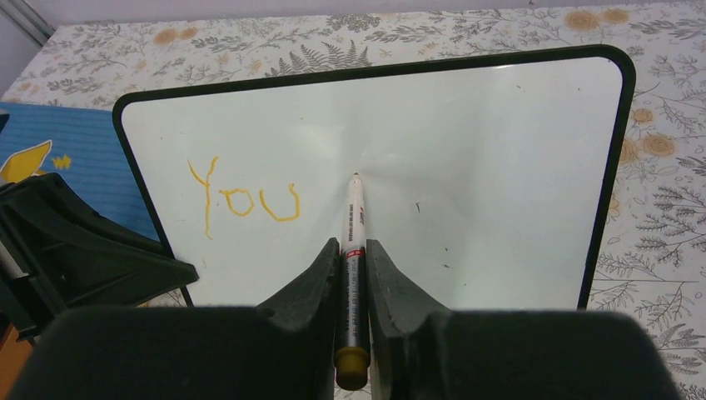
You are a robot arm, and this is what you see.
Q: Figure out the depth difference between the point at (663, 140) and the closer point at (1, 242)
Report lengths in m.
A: Approx. 0.149 m
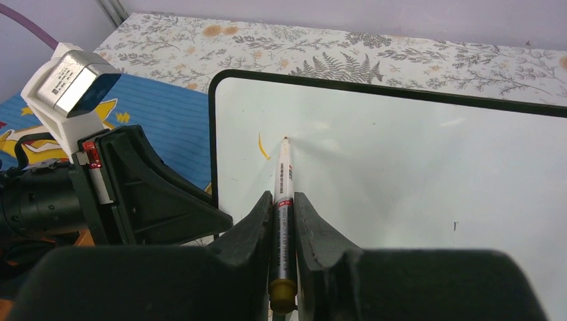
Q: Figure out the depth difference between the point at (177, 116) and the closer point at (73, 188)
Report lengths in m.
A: Approx. 0.231 m
